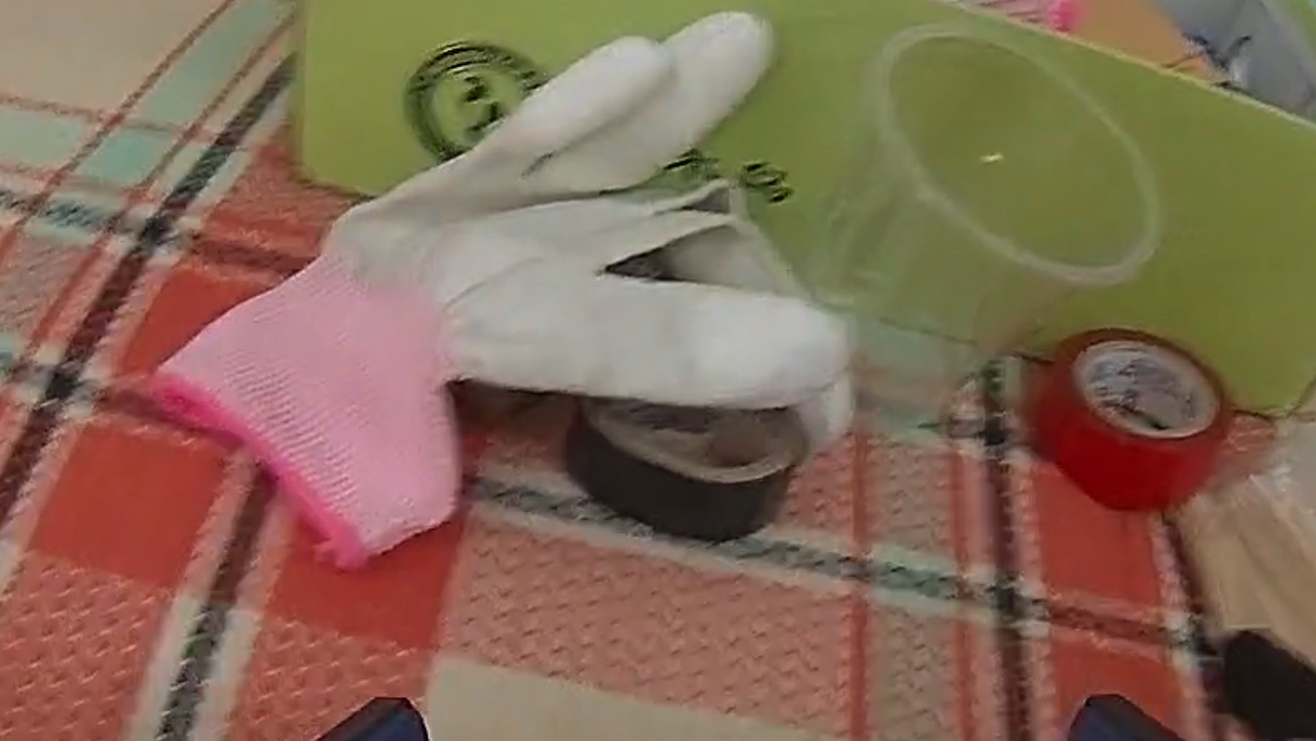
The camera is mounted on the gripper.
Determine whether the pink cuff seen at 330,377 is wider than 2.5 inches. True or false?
false
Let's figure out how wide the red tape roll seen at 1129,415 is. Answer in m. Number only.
0.047
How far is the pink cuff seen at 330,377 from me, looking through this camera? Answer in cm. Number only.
23.6
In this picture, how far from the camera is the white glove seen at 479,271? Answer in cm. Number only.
23.8
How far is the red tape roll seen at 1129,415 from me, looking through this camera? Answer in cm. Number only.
28.3
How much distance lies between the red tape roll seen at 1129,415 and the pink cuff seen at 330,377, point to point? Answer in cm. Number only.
17.9
